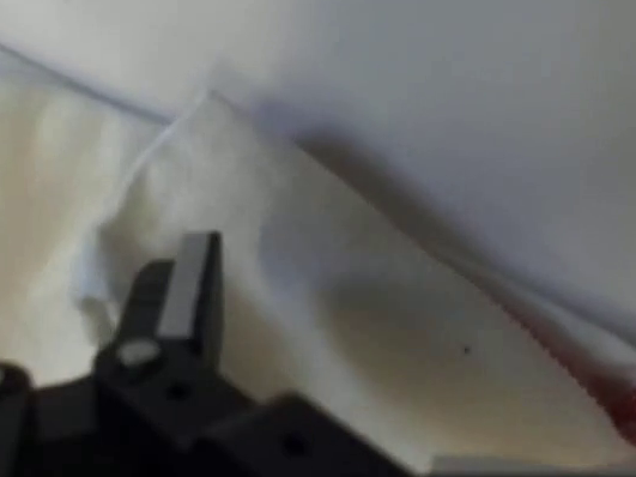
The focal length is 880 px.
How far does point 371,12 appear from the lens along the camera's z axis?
195 millimetres

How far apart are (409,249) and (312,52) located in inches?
1.96

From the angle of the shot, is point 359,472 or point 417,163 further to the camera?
point 417,163

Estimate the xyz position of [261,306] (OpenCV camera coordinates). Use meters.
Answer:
(-0.012, 0.014, 0.191)

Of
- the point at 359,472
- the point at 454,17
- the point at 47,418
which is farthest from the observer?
the point at 454,17

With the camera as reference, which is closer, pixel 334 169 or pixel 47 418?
pixel 47 418

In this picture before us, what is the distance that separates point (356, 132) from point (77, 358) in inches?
3.44

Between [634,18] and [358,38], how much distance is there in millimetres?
62

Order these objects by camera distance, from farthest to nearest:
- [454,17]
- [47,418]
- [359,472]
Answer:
[454,17], [47,418], [359,472]

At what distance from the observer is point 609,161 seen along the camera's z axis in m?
0.210

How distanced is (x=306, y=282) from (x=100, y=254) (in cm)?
4.6

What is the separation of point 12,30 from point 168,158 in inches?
1.90

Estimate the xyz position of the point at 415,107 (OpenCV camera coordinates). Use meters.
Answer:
(0.022, -0.031, 0.203)

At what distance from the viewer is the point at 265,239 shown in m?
0.189

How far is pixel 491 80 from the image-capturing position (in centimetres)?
20.1

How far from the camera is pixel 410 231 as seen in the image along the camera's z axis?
8.45 inches

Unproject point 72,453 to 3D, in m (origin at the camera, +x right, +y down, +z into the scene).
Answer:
(-0.031, 0.027, 0.111)

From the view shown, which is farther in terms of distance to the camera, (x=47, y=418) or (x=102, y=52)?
(x=102, y=52)

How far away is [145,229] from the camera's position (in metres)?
0.191

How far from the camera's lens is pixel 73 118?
19.6cm

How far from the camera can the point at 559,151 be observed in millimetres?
208

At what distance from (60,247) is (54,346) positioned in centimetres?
2.6

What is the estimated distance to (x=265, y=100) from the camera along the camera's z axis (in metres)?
0.202
